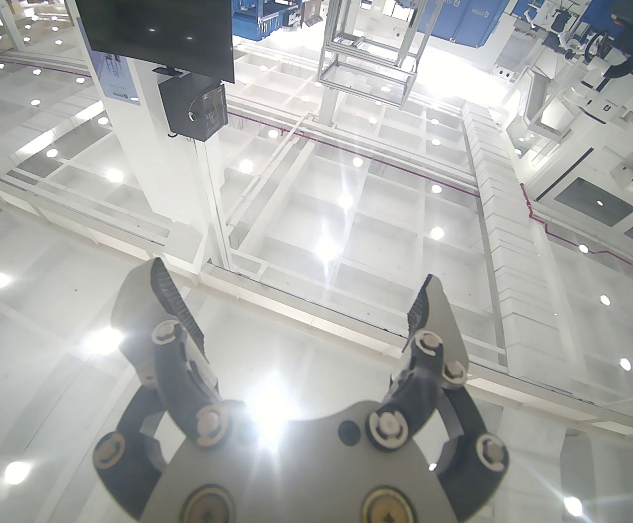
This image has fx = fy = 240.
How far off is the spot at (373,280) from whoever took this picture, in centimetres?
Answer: ~332.1 cm.
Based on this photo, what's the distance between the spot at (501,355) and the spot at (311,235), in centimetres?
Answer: ~281.0 cm.
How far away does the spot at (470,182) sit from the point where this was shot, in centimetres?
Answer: ~443.4 cm.
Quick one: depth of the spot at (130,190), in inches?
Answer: ~144.0 in.
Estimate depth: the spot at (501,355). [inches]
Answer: ~101.0 in.
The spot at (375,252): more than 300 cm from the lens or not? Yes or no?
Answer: Yes.
